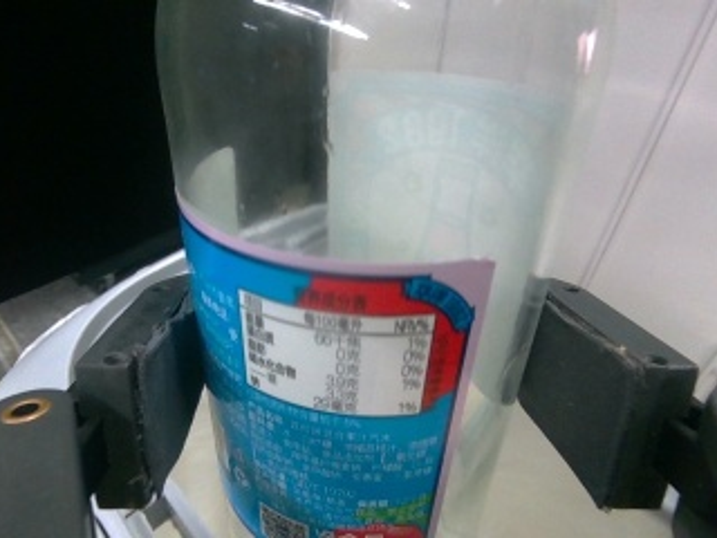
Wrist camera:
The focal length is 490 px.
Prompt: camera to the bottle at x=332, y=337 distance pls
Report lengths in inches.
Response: 2.4

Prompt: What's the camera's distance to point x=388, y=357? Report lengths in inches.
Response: 2.5

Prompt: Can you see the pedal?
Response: No.

